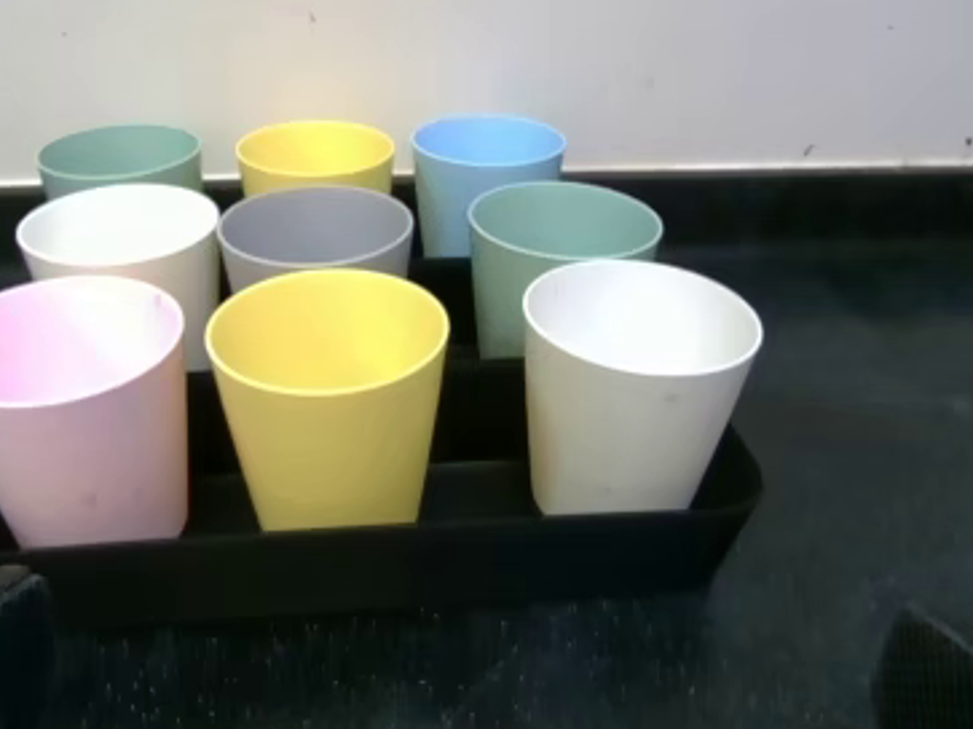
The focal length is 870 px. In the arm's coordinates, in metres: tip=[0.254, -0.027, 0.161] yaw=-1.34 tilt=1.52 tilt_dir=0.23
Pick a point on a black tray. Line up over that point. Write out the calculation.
Black tray: at (360, 556)
Going straight down, the gripper lands: below the image
Error right in the image ≈ -0.026 m
Error up in the image ≈ 0.135 m
Image right, in the arm's axes = (cos(yaw), sin(yaw)) = (cos(-1.34), sin(-1.34)) = (0.229, -0.973)
Image up, in the arm's axes = (-sin(yaw), cos(yaw)) = (0.973, 0.229)
Move = error right × image right + error up × image up = -0.026 × (0.229, -0.973) + 0.135 × (0.973, 0.229) = (0.125, 0.056) m
Target = tip + move = (0.254, -0.027) + (0.125, 0.056) = (0.379, 0.029) m
Length of the move = √(0.125² + 0.056²) = 0.137 m
Lined up before the move (within 0.02 m)? 0.137 ≥ 0.02, so no
